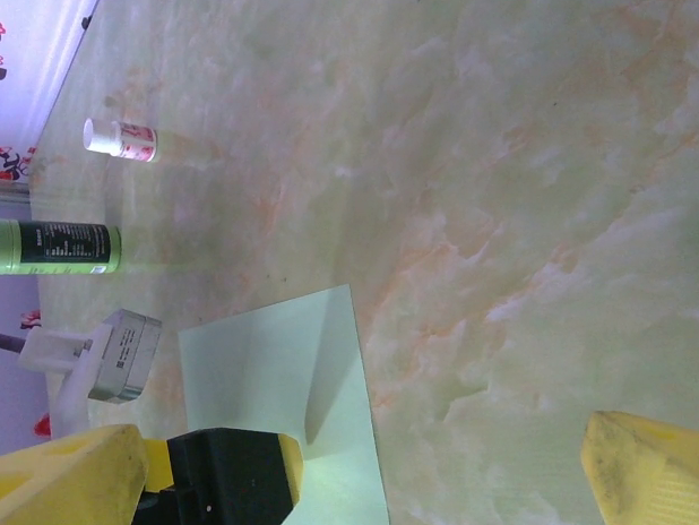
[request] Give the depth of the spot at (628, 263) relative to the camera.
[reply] around 14.2 cm
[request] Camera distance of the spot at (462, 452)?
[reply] around 18.2 cm
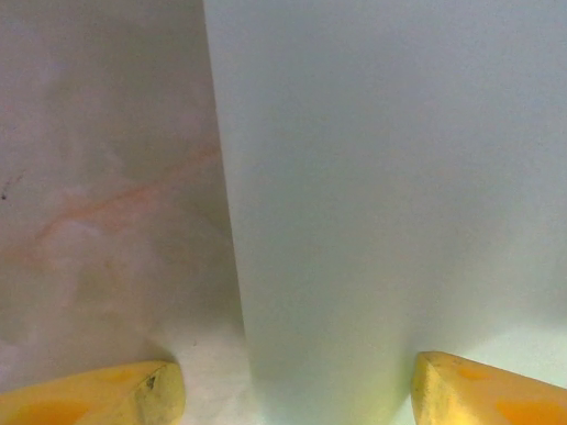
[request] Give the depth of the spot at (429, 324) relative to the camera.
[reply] around 10.0 cm
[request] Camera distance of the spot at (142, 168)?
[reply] around 7.1 cm
